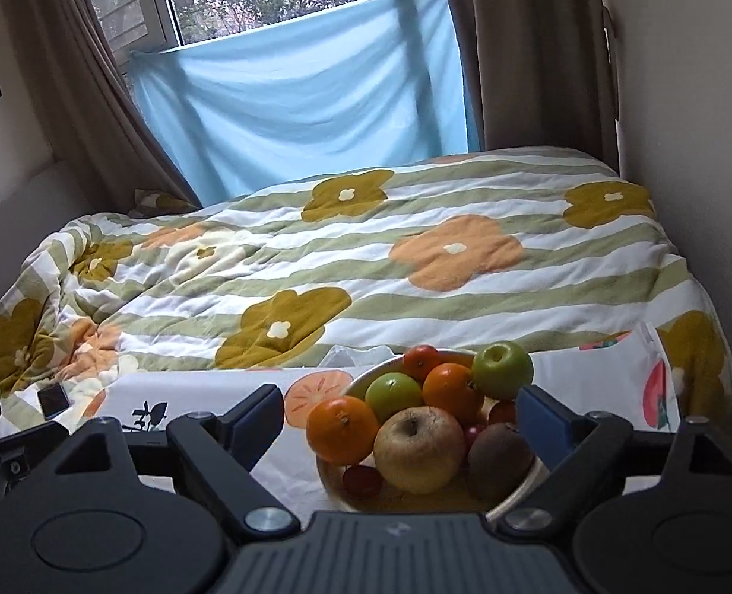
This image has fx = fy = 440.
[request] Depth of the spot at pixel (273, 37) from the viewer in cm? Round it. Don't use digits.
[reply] one hundred forty-two centimetres
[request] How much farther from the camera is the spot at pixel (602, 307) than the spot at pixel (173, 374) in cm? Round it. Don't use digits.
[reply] thirteen centimetres
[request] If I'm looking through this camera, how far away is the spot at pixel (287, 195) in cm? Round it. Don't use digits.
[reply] one hundred thirty-nine centimetres
